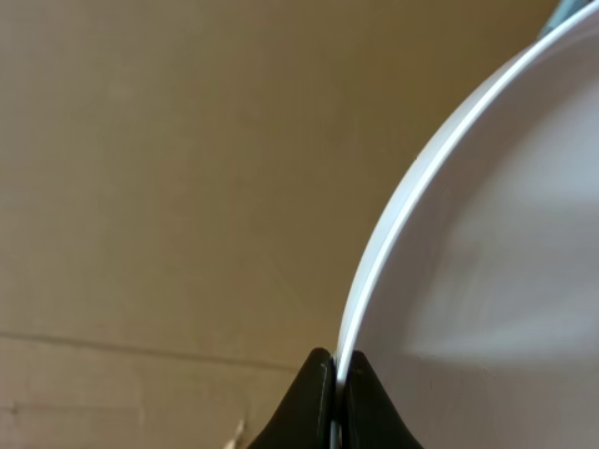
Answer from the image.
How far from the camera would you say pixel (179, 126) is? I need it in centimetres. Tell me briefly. 33.9 centimeters from the camera.
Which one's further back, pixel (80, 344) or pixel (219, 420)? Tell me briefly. It would be pixel (219, 420).
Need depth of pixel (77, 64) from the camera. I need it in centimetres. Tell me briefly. 30.2 centimeters.
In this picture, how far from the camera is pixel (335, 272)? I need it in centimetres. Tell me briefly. Close to 44.8 centimeters.
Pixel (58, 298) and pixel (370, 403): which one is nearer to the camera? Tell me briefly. I'd say pixel (370, 403).
